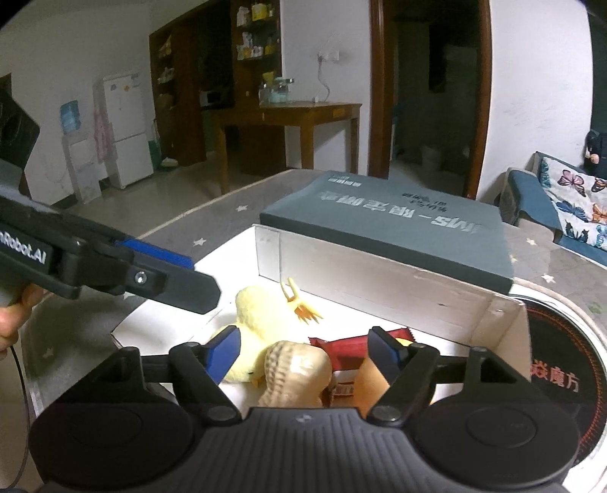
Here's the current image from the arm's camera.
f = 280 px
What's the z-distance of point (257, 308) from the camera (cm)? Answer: 19.9
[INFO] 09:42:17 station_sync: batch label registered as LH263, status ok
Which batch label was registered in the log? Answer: LH263
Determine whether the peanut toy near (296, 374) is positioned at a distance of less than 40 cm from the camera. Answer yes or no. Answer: Yes
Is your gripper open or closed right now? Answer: My gripper is open, with its two jaws spread apart.
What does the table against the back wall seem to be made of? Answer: Brown wood
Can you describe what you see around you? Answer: I'm looking over an open white box holding a yellow chicken-like toy, a peanut-shaped item, a red packet and a rounded orange item, with a dark flat box behind it. Another gripper device is held in a hand at the left. Further back is a home interior with a white fridge, a water dispenser, a wooden table, a doorway and a blue seat with a butterfly-print cushion.
